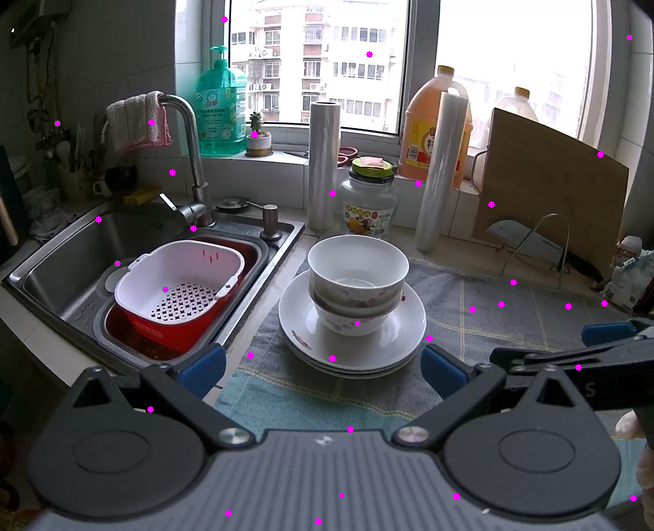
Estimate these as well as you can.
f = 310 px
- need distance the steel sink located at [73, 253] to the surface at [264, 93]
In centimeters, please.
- around 66.5 centimetres
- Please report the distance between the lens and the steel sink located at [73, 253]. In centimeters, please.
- around 60.7 centimetres
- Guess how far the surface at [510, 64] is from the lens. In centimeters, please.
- around 45.4 centimetres
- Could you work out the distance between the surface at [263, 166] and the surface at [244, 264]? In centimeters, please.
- around 25.8 centimetres
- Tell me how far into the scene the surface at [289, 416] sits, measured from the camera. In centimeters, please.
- around 29.2 centimetres
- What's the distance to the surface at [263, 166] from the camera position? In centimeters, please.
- around 65.1 centimetres
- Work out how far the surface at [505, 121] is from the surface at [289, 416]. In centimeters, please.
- around 57.9 centimetres
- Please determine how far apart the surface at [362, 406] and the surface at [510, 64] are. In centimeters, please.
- around 72.5 centimetres
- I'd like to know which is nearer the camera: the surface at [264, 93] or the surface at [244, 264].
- the surface at [244, 264]
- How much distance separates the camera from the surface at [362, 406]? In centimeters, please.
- around 30.3 centimetres
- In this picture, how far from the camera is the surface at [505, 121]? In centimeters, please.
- around 43.0 centimetres
